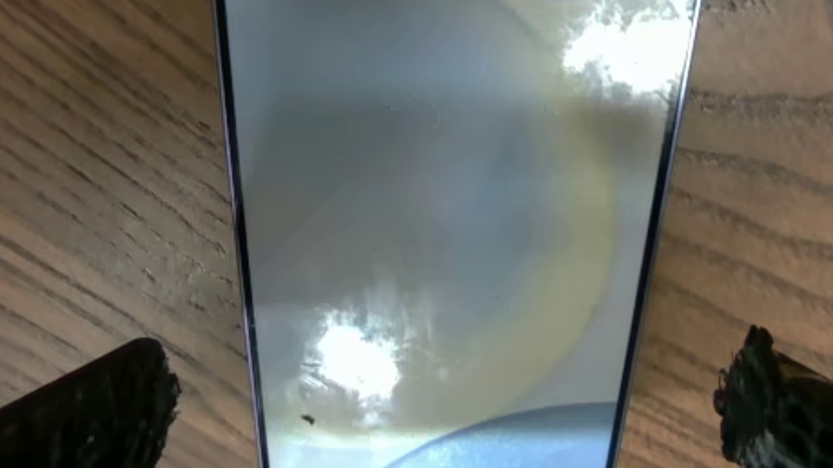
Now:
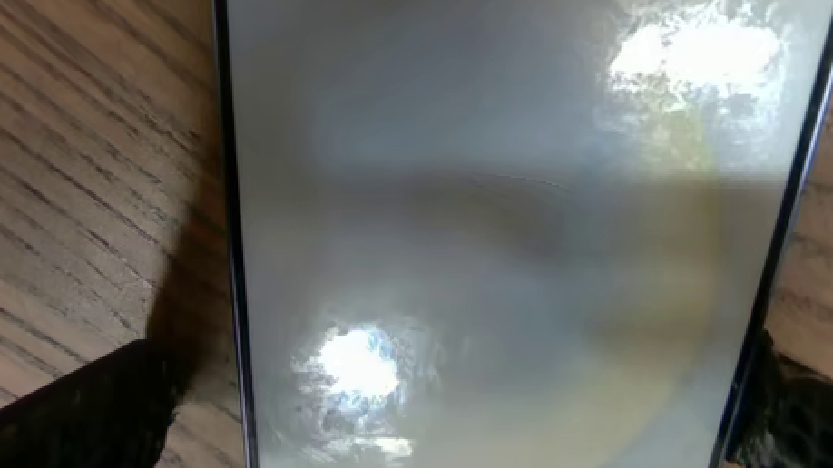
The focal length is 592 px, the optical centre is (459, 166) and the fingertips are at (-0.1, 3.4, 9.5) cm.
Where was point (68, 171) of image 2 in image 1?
[104, 156]
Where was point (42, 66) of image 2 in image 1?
[84, 74]
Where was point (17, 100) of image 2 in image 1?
[64, 101]
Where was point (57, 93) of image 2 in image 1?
[95, 94]
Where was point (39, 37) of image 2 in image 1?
[82, 51]
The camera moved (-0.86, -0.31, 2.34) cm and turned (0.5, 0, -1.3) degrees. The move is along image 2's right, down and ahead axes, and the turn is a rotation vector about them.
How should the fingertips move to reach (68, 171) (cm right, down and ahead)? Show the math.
Match in image 1: (104, 156)
Lens distortion: small
With the camera's turn undone = (104, 156) rotated by (-0.5, 0, 1.3) degrees = (104, 153)
Shift in x = 104 - 68 = 36 px
Pixels from centre = 104 - 459 = -355 px
Depth = (focal length * move right - pixels from centre * move ahead) / shift = (592 * (-0.86) - (-355) * 2.34) / 36 = (-509.12 - (-830.7)) / 36 = 321.58 / 36 = 8.9 cm
Right of the camera = (x - centre x) * depth / focal length = (68 - 459) * 8.9 / 592 = -5.9 cm
Down from the camera = (y - centre y) * depth / focal length = (171 - 166) * 8.9 / 592 = 0.1 cm
From the fingertips = (right, down, depth) - fingertips = (-5.9, 0.1, 8.9) - (-0.1, 3.4, 9.5) = (-5.8, -3.3, -0.6) cm
Is that point where the fingertips would close? no
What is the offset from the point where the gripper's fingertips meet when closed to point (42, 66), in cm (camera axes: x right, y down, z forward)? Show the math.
Match in image 1: (84, 74)
Lens distortion: small
With the camera's turn undone = (84, 74) rotated by (-0.5, 0, 1.3) degrees = (87, 71)
Shift in x = 87 - 42 = 45 px
Pixels from centre = 87 - 459 = -372 px
Depth = (focal length * move right - pixels from centre * move ahead) / shift = (592 * (-0.86) - (-372) * 2.34) / 45 = (-509.12 - (-870.48)) / 45 = 361.36 / 45 = 8.0 cm
Right of the camera = (x - centre x) * depth / focal length = (42 - 459) * 8.0 / 592 = -5.6 cm
Down from the camera = (y - centre y) * depth / focal length = (66 - 166) * 8.0 / 592 = -1.4 cm
From the fingertips = (right, down, depth) - fingertips = (-5.6, -1.4, 8.0) - (-0.1, 3.4, 9.5) = (-5.5, -4.8, -1.5) cm
Is that point where the fingertips would close? no
